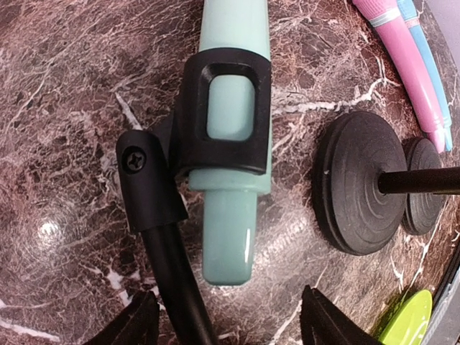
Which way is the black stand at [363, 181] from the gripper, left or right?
Right.
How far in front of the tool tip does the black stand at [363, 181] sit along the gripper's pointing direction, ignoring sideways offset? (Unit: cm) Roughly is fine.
Approx. 8 centimetres.
